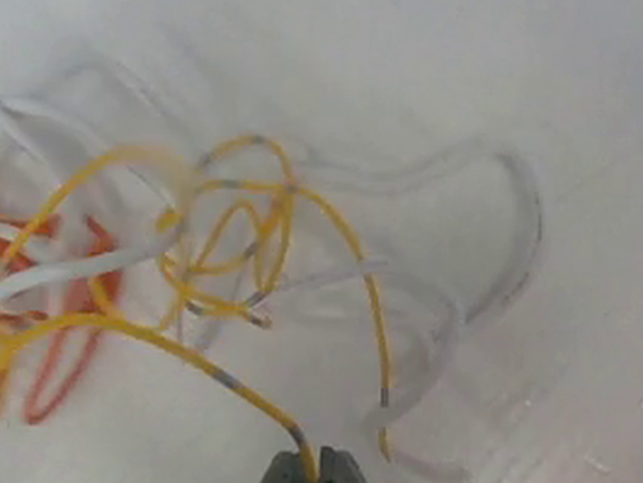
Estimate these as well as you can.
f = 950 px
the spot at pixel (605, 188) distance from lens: 0.209 meters
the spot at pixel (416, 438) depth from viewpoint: 0.202 meters
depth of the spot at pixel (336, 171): 0.212 meters
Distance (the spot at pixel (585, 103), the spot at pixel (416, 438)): 0.082 meters
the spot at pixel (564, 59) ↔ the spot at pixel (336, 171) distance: 0.056 meters
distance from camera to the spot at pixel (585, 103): 0.212 meters
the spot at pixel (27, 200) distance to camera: 0.213 meters
